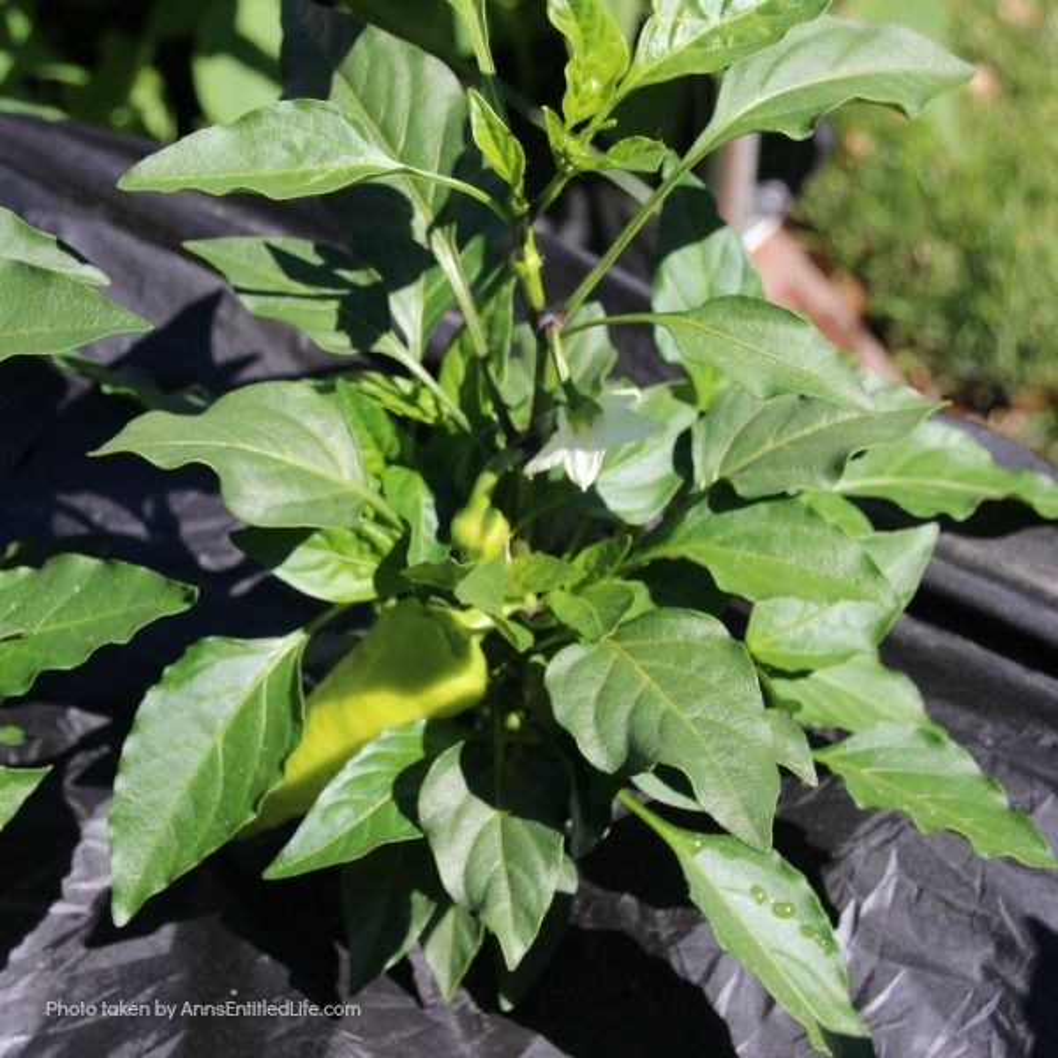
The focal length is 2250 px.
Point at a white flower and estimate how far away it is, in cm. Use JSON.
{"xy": [593, 436], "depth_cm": 57.1}
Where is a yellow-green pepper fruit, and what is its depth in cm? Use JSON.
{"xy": [379, 697], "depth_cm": 61.5}
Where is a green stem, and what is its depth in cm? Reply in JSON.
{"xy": [637, 224], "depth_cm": 56.0}
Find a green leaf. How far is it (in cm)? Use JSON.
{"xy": [274, 156], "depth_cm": 53.9}
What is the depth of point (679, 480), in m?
0.636
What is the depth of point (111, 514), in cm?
75.9
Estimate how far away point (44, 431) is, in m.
0.762
